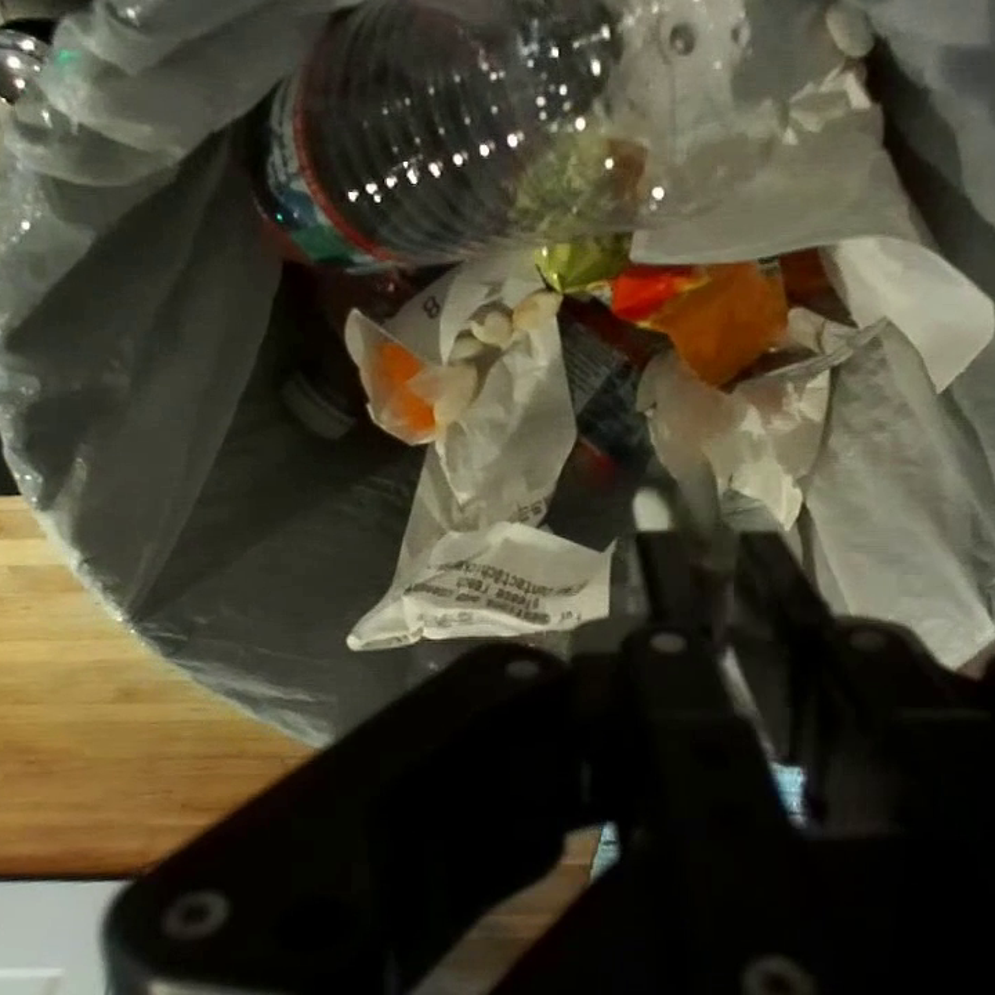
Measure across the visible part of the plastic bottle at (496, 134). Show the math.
Physical span ≈ 12.6 cm
Edges: (260, 134), (781, 134)
Apparent span = 781 − 260 = 521 px
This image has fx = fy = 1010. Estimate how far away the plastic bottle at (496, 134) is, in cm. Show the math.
Depth = focal length × physical span / apparent span = 1010 × 12.6 / 521 = 24.4 cm
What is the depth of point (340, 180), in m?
0.245
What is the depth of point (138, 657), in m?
2.028
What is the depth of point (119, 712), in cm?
215.0
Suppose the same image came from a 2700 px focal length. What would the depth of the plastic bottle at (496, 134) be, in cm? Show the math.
Depth = focal length × physical span / apparent span = 2700 × 12.6 / 521 = 65.3 cm
